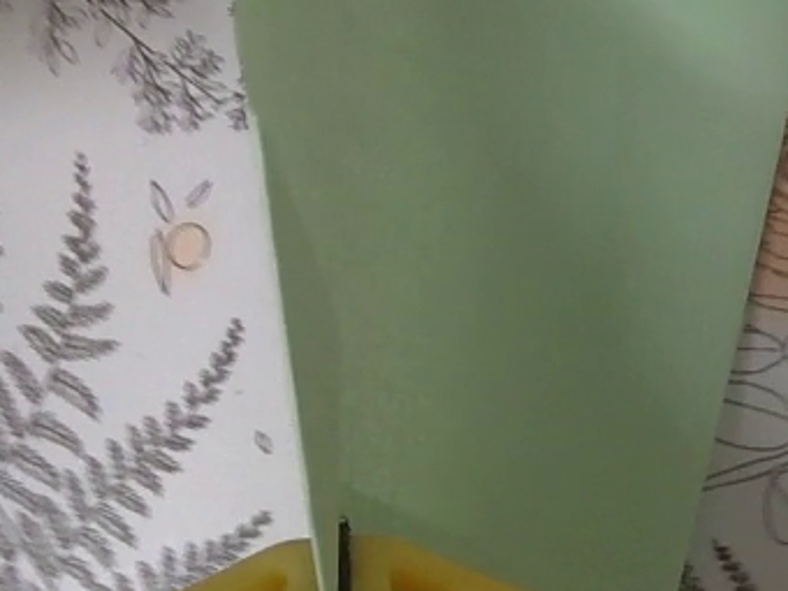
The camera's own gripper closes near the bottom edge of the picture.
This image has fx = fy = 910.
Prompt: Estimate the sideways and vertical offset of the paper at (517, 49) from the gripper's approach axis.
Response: right 2.6 cm, then up 4.2 cm

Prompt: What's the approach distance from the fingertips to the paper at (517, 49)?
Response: 5.8 cm

